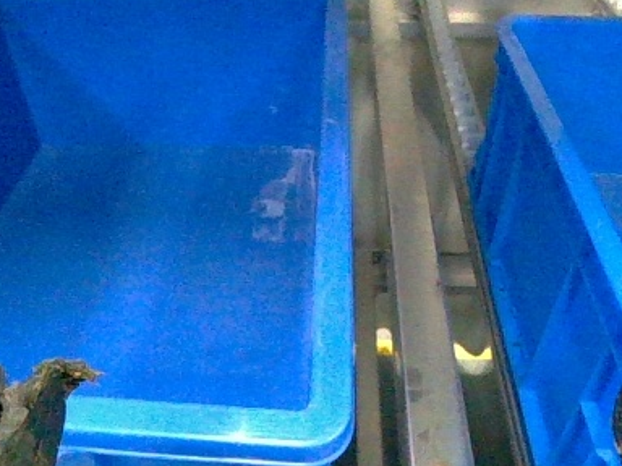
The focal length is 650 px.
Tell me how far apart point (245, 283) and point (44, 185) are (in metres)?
0.266

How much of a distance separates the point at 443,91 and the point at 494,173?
9.03 inches

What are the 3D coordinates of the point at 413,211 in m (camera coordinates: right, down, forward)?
(0.090, -0.019, 0.574)

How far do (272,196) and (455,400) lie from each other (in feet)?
1.004

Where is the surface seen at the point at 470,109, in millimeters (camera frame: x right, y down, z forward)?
(174, -135, 715)

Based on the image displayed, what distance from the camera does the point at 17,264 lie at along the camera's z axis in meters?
0.567

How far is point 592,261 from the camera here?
0.348 meters

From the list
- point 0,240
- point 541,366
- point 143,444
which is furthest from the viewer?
point 0,240

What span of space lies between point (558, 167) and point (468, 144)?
25.5 centimetres

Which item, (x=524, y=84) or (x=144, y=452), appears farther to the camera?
(x=524, y=84)

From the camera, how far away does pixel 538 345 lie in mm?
435

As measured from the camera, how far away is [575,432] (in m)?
0.363

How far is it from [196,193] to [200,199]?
1.1 cm

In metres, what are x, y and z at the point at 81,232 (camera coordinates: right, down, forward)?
(-0.214, -0.001, 0.594)

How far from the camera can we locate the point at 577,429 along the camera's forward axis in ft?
1.186

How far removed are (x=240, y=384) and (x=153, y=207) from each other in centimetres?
23.6

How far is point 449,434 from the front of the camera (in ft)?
1.305

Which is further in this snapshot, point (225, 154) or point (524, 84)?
point (225, 154)

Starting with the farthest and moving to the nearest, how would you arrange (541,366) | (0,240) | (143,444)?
(0,240)
(541,366)
(143,444)

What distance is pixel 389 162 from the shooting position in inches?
24.39

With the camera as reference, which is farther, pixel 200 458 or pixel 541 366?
pixel 541 366

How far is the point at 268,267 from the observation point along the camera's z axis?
22.49 inches

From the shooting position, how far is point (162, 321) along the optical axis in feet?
1.700
